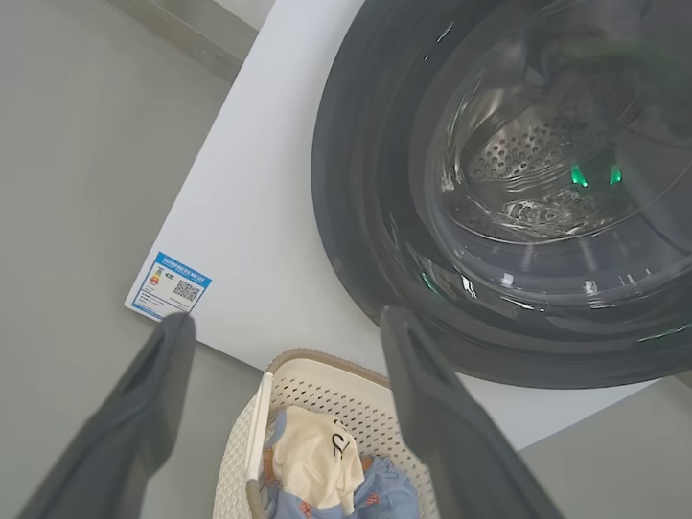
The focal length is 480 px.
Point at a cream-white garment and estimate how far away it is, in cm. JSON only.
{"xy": [315, 458], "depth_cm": 46.5}
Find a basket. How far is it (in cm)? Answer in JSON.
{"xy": [311, 381], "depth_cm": 54.5}
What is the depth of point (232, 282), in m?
0.511
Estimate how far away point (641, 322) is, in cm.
44.7
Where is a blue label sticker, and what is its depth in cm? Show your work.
Pixel: (171, 290)
Endpoints: (144, 277), (194, 305)
Span in pixels = √((194 − 144)² + (305 − 277)²) = 57 px
True span ≈ 6.3 cm
Distance = focal length × true span ÷ span in pixels = 480 × 6.3 ÷ 57 = 53.1 cm
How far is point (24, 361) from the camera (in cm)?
48.1
